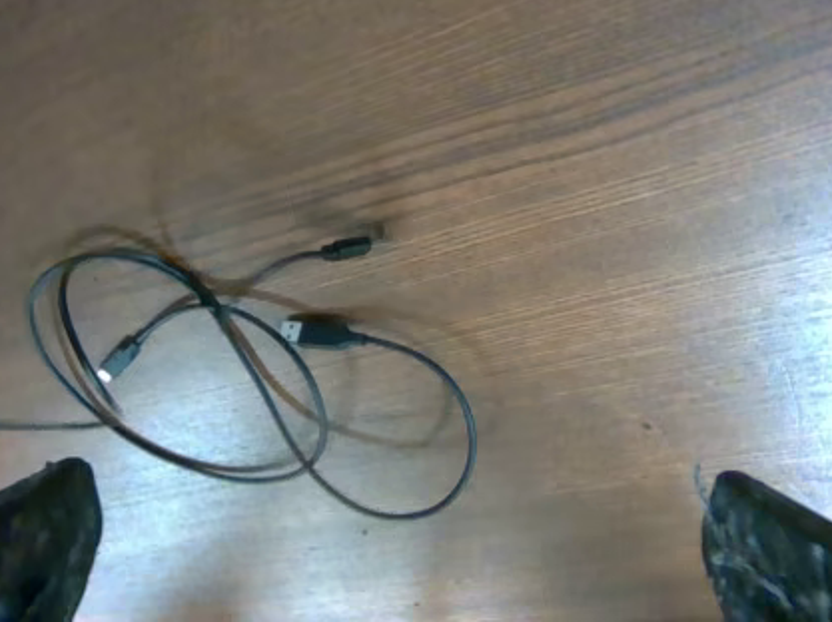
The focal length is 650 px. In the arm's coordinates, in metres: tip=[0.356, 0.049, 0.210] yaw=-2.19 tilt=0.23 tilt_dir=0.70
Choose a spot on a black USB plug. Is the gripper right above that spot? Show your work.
Black USB plug: at (314, 329)
Spot straight below the gripper: (518, 168)
Error right in the picture ≈ -0.100 m
Error up in the picture ≈ -0.092 m
Picture right, in the arm's axes = (cos(yaw), sin(yaw)) = (cos(-2.19), sin(-2.19)) = (-0.580, -0.814)
Picture up, in the arm's axes = (-sin(yaw), cos(yaw)) = (0.814, -0.580)
Move = error right × picture right + error up × picture up = -0.100 × (-0.580, -0.814) + (-0.092) × (0.814, -0.580) = (-0.017, 0.135) m
Target = tip + move = (0.356, 0.049) + (-0.017, 0.135) = (0.339, 0.184) m
Length of the move = √((-0.017)² + 0.135²) = 0.136 m
Lined up (within 0.02 m)? 0.136 ≥ 0.02, so no
